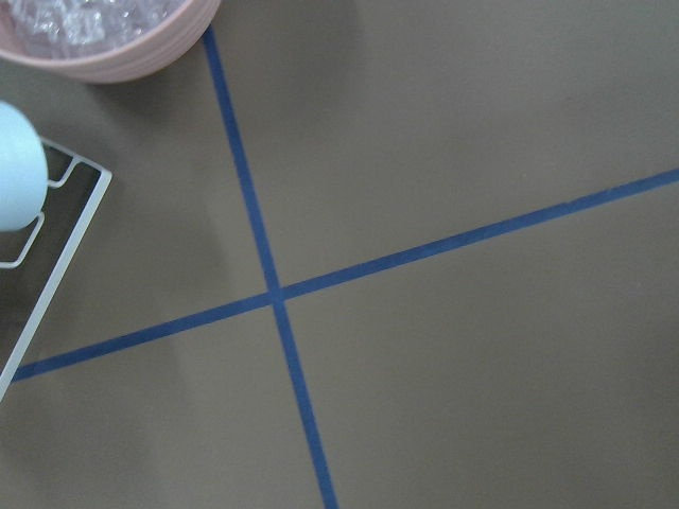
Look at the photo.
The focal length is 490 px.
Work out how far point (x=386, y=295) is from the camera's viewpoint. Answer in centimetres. I'd say 37.2 centimetres.
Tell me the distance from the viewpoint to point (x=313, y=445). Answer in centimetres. Point (x=313, y=445) sits about 36.4 centimetres away.
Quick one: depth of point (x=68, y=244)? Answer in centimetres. That's 36.5 centimetres.
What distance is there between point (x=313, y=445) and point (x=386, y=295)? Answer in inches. About 4.9 inches, straight-line.
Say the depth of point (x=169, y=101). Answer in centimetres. Its depth is about 38.1 centimetres.
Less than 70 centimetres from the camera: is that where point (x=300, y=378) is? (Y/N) Y
